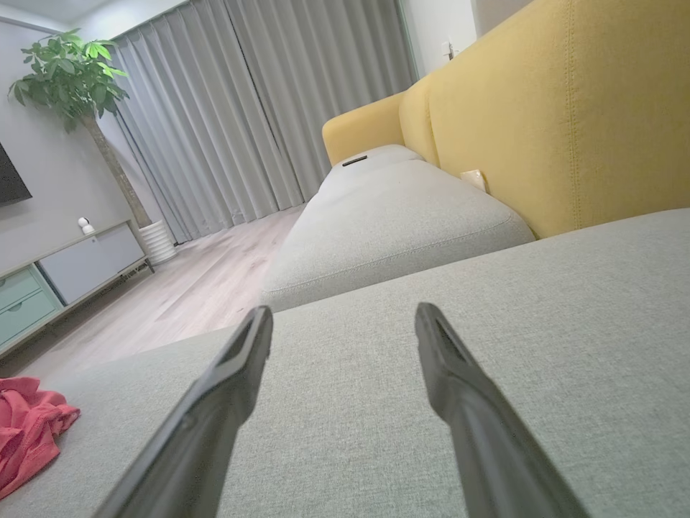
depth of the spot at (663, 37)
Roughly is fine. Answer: 47 cm
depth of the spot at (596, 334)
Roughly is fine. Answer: 25 cm
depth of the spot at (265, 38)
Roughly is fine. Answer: 344 cm
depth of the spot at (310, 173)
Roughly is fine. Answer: 384 cm
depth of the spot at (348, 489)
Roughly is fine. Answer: 20 cm
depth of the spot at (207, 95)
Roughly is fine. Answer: 363 cm
